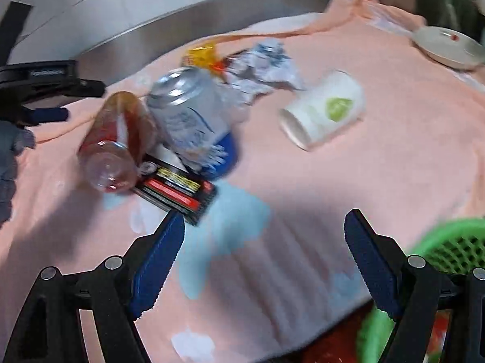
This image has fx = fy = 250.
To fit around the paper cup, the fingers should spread 2.2 inches.
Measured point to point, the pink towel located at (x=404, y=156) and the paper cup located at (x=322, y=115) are 4.3 inches apart.
